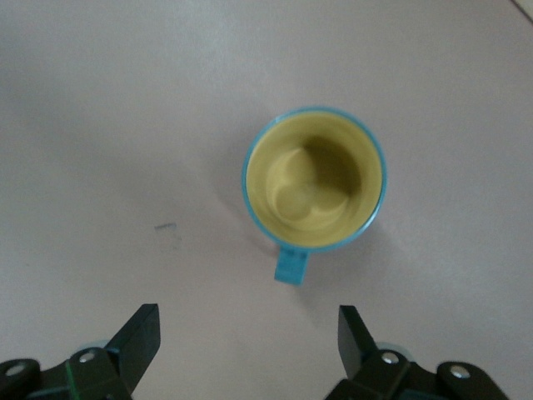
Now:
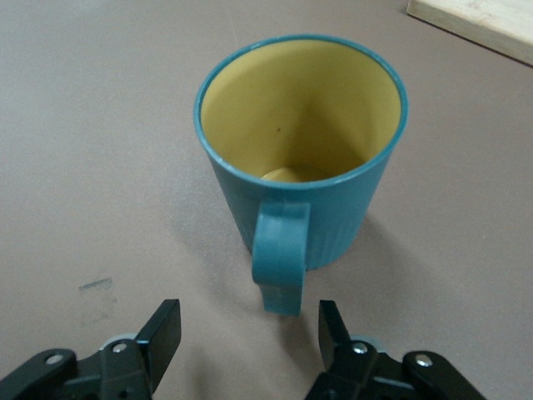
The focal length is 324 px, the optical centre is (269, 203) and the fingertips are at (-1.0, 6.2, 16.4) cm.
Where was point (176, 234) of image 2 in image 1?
[219, 194]
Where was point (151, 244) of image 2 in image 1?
[201, 201]
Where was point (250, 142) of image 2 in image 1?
[276, 147]
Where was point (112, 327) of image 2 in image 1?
[181, 255]
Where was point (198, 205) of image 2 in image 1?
[235, 169]
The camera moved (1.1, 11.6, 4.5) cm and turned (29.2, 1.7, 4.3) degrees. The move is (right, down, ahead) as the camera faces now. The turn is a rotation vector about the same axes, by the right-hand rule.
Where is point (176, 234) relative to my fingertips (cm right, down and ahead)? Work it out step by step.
Same point in image 1: (219, 194)
Lens distortion: small
Without the rotation = (219, 194) rotated by (-29.2, -1.7, -4.3) degrees = (208, 378)
Parallax in y = 378 − 234 = 144 px
Pixels from centre = 378 − 203 = 175 px
Depth = (focal length × move down − pixels from centre × move ahead) ÷ parallax = (324 × 11.6 − 175 × 4.5) ÷ 144 = (3758.4 − 787.5) ÷ 144 = 2970.9 ÷ 144 = 20.6 cm
Right of the camera = (x − centre x) × depth ÷ focal length = (176 − 269) × 20.6 ÷ 324 = -5.9 cm
Down from the camera = (y − centre y) × depth ÷ focal length = (234 − 203) × 20.6 ÷ 324 = 2.0 cm
From the fingertips = (right, down, depth) − fingertips = (-5.9, 2.0, 20.6) − (-1.0, 6.2, 16.4) = (-4.9, -4.2, 4.2) cm
If I closed now, would that point be between the fingertips? no
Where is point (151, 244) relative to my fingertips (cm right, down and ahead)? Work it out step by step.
Same point in image 1: (201, 201)
Lens distortion: small
Without the rotation = (201, 201) rotated by (-29.2, -1.7, -4.3) degrees = (187, 389)
Parallax in y = 389 − 244 = 145 px
Pixels from centre = 389 − 203 = 186 px
Depth = (focal length × move down − pixels from centre × move ahead) ÷ parallax = (324 × 11.6 − 186 × 4.5) ÷ 145 = (3758.4 − 837) ÷ 145 = 2921.4 ÷ 145 = 20.1 cm
Right of the camera = (x − centre x) × depth ÷ focal length = (151 − 269) × 20.1 ÷ 324 = -7.3 cm
Down from the camera = (y − centre y) × depth ÷ focal length = (244 − 203) × 20.1 ÷ 324 = 2.5 cm
From the fingertips = (right, down, depth) − fingertips = (-7.3, 2.5, 20.1) − (-1.0, 6.2, 16.4) = (-6.3, -3.7, 3.7) cm
If I closed now, would that point be between the fingertips? no
